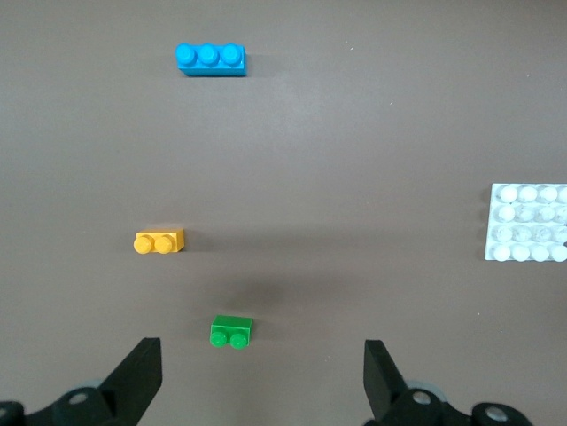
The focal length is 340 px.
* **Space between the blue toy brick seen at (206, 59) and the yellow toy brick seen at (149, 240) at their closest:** 23.2 centimetres
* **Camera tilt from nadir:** 8 degrees
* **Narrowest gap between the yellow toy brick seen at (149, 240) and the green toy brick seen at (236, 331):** 13.0 centimetres
